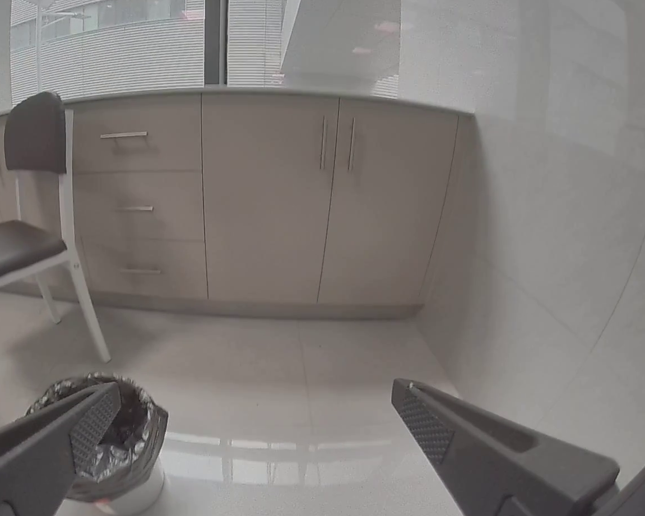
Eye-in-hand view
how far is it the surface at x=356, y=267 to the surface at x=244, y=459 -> 65.2 cm
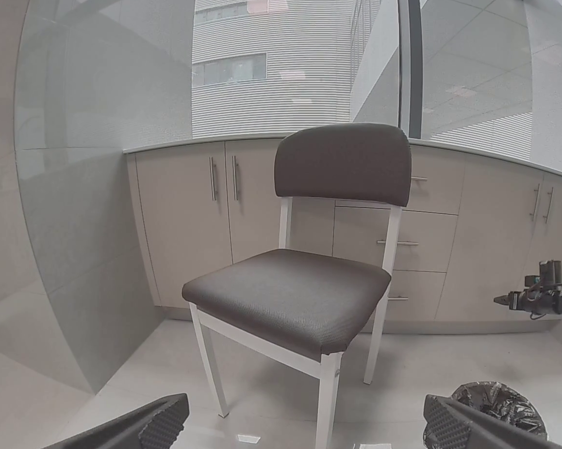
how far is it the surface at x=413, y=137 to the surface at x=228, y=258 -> 103.7 cm
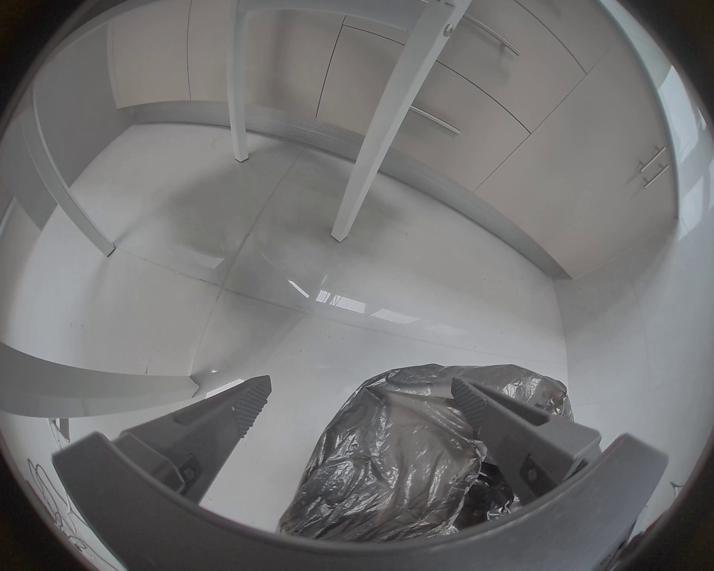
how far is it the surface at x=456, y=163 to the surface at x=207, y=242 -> 57.8 cm
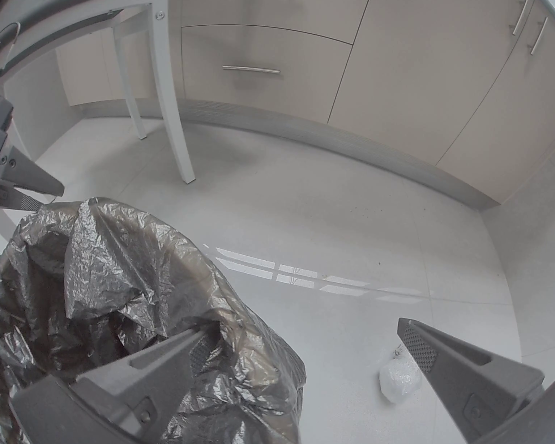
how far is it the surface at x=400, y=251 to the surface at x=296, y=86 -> 49.9 cm
